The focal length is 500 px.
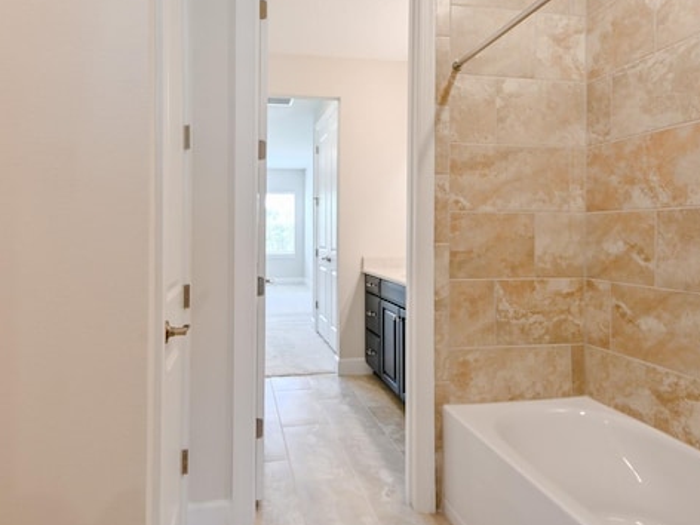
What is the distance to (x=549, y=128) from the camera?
2155 mm

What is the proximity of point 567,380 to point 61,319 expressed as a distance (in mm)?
2044

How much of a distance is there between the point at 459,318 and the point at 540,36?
4.13 feet

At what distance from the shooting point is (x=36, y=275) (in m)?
0.99

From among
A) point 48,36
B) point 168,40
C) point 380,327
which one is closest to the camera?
point 48,36

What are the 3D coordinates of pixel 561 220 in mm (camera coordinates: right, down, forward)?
(921, -189, 2198)

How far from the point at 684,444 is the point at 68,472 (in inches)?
75.9

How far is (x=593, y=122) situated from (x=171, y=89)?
5.68ft

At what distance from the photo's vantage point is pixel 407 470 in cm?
223

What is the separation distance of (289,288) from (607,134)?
8.07 m

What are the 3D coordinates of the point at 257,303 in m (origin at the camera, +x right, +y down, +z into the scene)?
(-0.37, 0.16, 1.97)

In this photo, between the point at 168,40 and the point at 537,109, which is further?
the point at 537,109

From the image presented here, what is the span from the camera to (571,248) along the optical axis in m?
2.22

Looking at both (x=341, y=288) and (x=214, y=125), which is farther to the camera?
(x=341, y=288)

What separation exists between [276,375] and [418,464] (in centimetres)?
211

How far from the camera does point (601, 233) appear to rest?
7.02 feet

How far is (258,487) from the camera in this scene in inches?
84.3

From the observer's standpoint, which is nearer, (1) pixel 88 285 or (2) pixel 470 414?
(1) pixel 88 285

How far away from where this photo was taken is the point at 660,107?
1825 millimetres

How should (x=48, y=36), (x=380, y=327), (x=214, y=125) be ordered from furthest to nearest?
(x=380, y=327) → (x=214, y=125) → (x=48, y=36)

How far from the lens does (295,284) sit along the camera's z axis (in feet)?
34.3

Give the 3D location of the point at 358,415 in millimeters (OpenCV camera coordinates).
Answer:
(47, 978, 3236)

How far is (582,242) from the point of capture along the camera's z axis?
7.32ft
